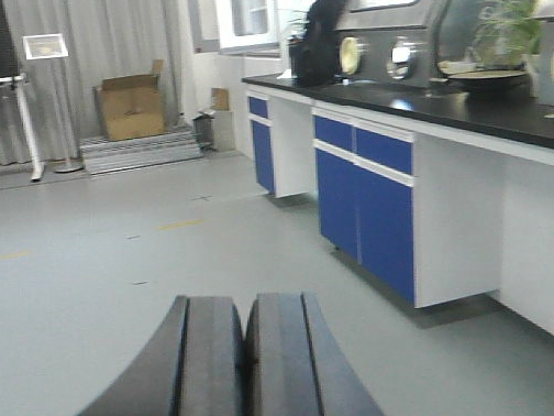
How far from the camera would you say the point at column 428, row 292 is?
~1.86 meters

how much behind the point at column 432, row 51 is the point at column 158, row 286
~0.49 meters

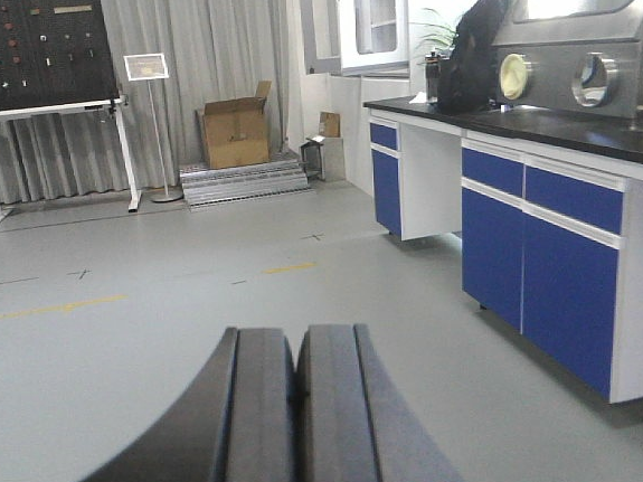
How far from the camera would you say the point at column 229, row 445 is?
~0.08 meters

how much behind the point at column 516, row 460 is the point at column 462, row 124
~0.53 meters

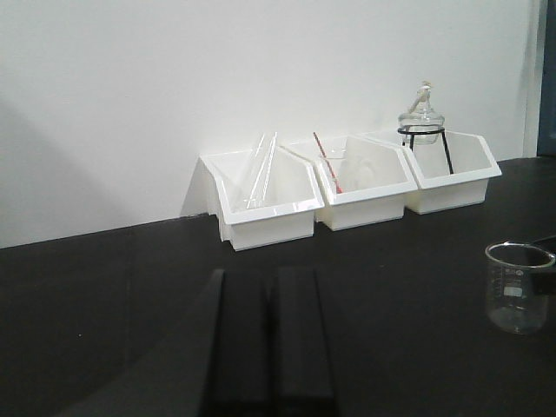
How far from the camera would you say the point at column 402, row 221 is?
~0.70 meters

